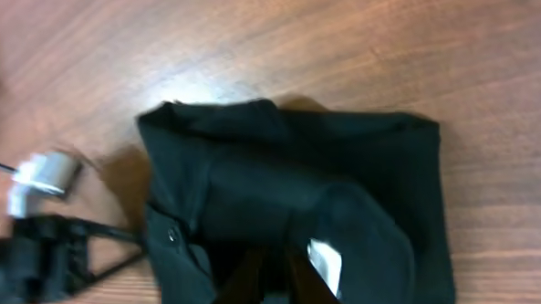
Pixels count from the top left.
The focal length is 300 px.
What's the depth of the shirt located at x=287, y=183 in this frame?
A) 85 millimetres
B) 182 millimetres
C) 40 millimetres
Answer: B
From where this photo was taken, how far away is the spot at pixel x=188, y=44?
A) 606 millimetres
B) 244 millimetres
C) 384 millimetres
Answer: B
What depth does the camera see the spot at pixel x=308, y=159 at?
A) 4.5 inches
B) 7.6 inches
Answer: B
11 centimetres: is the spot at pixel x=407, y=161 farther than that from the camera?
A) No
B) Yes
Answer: B
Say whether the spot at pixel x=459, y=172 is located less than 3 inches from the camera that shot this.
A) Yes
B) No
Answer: B
